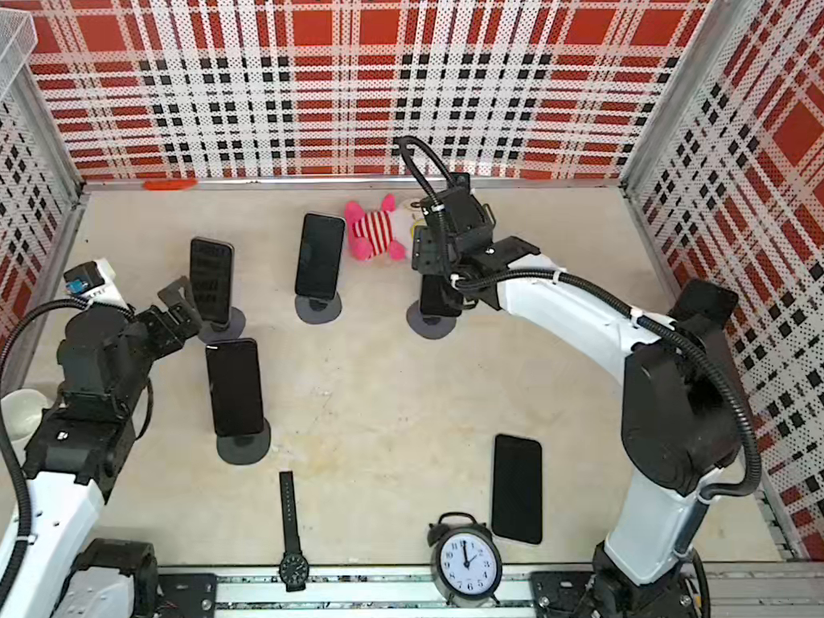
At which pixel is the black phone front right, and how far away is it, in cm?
(516, 513), 81.4 cm
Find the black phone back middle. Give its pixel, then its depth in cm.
(321, 242), 94.6 cm
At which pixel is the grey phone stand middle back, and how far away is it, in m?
(310, 309), 1.038 m
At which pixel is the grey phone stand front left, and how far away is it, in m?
(233, 448), 0.883 m
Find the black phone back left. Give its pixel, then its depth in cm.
(212, 261), 92.4 cm
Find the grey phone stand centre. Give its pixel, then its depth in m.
(432, 326), 1.018 m
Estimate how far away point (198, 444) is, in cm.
89.0
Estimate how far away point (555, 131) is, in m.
1.196
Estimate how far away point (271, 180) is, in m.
1.285
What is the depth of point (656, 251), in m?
1.179
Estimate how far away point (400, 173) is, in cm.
128.5
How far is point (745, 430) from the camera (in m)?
0.435
